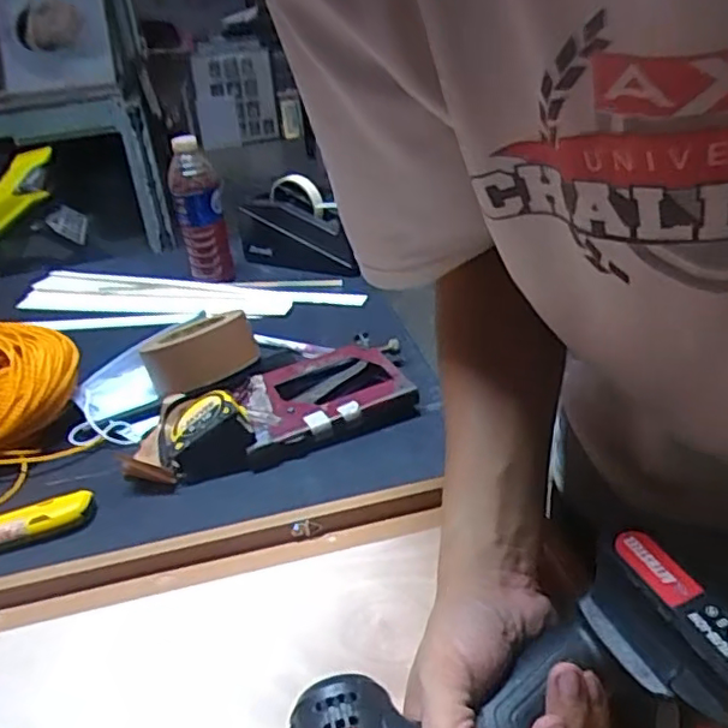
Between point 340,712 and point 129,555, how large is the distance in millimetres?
258

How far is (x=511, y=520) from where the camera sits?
372 mm

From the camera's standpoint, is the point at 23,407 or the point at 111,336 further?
the point at 111,336

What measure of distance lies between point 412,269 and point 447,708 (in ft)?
0.79

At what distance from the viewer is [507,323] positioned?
1.365 feet

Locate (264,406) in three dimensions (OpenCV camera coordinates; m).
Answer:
(-0.092, 0.039, 0.655)

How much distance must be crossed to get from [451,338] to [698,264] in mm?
185

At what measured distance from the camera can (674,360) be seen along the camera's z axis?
323mm

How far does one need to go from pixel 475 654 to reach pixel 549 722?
39mm

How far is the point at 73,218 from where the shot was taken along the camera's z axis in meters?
2.03

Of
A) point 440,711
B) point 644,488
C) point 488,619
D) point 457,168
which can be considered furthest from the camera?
point 644,488

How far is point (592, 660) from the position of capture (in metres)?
0.32

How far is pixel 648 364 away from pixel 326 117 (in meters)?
0.20

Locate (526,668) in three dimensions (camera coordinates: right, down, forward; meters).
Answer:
(0.073, 0.137, 0.319)

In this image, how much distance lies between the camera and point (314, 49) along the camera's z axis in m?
0.32

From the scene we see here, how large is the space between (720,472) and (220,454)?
1.234 feet

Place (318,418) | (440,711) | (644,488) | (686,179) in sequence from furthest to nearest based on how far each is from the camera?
(318,418) > (644,488) > (440,711) > (686,179)

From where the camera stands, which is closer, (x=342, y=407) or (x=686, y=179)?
(x=686, y=179)

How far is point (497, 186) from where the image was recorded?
0.31 metres

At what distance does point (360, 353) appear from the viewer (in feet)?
2.36

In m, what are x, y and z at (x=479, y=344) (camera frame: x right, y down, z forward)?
(0.069, -0.012, 0.420)

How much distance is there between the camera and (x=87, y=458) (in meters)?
0.63

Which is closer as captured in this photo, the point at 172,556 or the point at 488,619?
the point at 488,619
